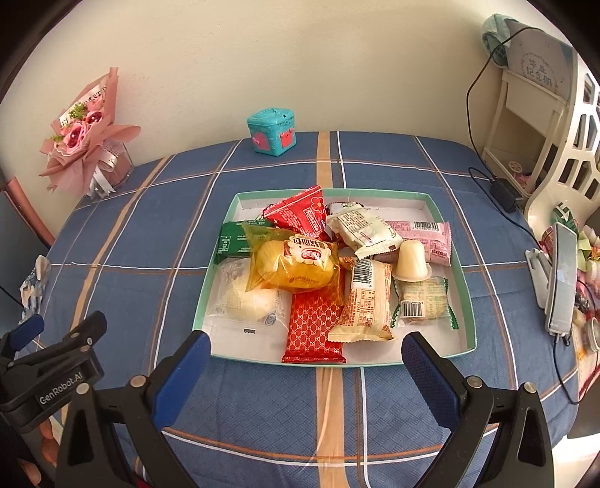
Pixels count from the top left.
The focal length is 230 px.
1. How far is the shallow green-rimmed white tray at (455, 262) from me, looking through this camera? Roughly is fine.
0.23 m
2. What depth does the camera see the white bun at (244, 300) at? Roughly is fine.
0.21 m
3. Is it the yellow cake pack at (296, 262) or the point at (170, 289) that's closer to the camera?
the yellow cake pack at (296, 262)
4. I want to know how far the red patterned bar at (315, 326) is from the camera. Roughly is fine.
0.22 m
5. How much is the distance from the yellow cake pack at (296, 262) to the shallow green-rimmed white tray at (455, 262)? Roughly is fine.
0.19 m
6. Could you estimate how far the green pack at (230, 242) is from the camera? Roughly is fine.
0.25 m
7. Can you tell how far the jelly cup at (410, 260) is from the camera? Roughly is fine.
0.23 m
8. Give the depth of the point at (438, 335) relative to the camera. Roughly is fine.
0.21 m
